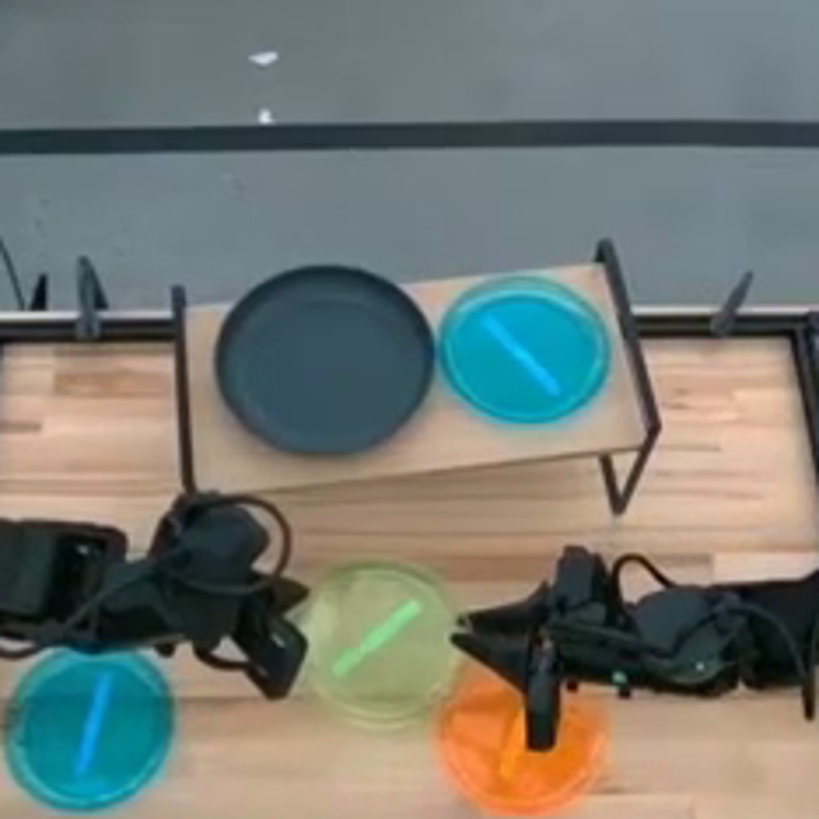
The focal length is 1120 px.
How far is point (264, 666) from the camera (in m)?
0.810
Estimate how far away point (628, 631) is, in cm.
85.7
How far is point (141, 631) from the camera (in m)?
0.738
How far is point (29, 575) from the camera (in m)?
0.731
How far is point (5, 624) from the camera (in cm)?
72.6
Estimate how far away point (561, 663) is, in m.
0.869
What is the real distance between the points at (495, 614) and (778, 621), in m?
0.220
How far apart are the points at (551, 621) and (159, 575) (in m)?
0.344
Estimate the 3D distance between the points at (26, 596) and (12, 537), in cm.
4.2
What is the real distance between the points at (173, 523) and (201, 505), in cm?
7.2
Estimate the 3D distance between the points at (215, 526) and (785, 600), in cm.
42.3
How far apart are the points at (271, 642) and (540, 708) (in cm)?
20.2
